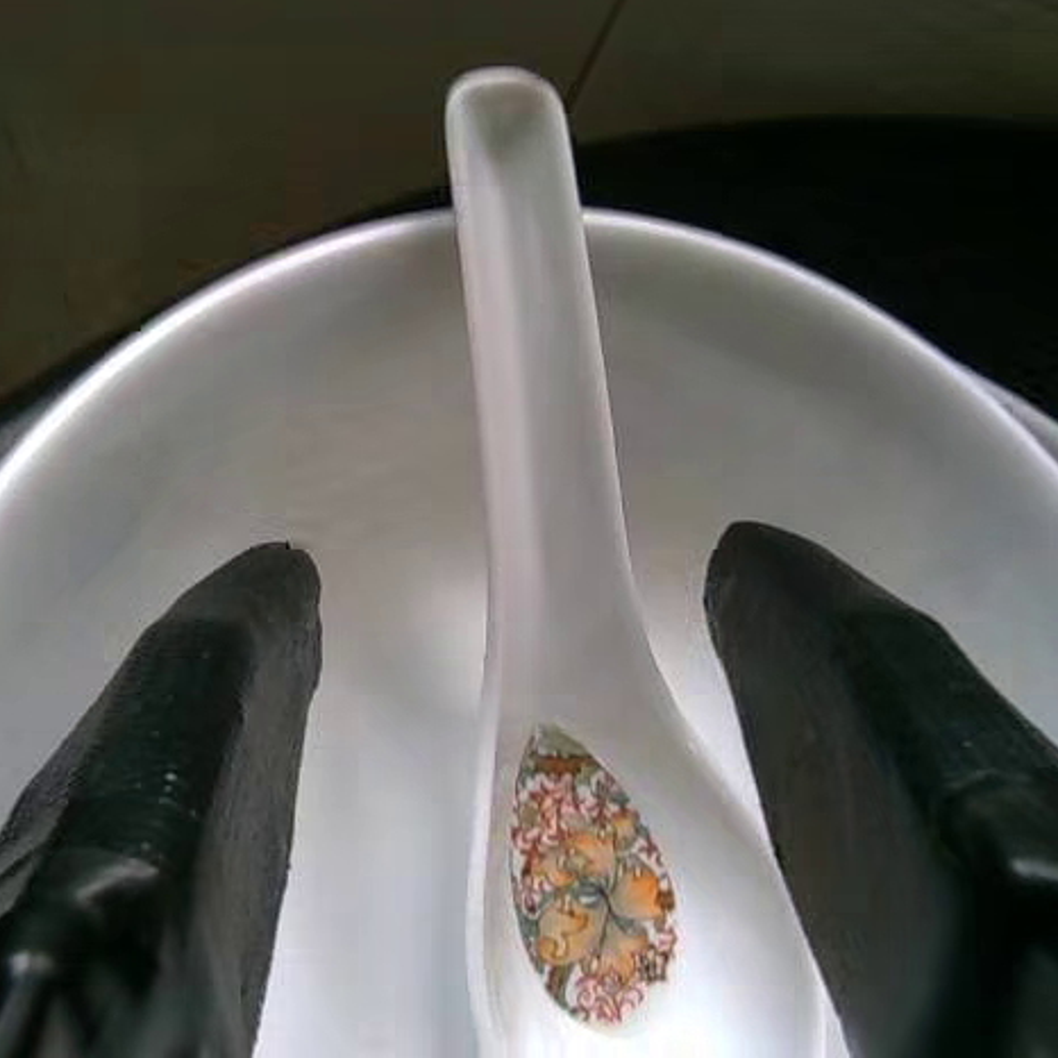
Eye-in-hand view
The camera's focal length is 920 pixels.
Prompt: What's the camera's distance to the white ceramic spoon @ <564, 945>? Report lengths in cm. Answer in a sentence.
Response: Along the camera's viewing axis, the white ceramic spoon @ <564, 945> is 13.2 centimetres out.

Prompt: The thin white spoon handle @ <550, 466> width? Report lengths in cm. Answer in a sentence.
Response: To fit around the thin white spoon handle @ <550, 466>, the fingers should spread 1.8 centimetres.

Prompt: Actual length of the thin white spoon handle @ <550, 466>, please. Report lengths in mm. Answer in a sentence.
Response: Measured end to end, the thin white spoon handle @ <550, 466> is approximately 78 millimetres.

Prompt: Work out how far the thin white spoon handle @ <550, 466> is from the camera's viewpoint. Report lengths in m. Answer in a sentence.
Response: The thin white spoon handle @ <550, 466> has a depth from the camera of 0.127 metres.

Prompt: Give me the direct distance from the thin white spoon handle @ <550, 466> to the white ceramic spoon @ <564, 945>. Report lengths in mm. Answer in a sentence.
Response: A straight line from the thin white spoon handle @ <550, 466> to the white ceramic spoon @ <564, 945> would be 69 millimetres long.

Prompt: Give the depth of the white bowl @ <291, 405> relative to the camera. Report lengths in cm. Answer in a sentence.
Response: The z-distance from the camera to the white bowl @ <291, 405> is 12.9 centimetres.

